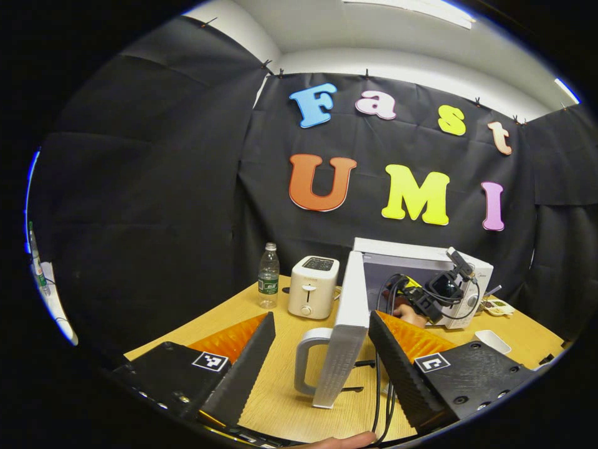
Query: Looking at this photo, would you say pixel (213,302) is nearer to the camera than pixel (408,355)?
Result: No.
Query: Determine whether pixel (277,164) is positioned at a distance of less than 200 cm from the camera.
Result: Yes.
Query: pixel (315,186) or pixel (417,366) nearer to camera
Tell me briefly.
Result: Should be pixel (417,366).
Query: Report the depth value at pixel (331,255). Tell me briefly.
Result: Close to 85.6 cm.
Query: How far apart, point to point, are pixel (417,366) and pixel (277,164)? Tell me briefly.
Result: Estimated: 94.8 cm.
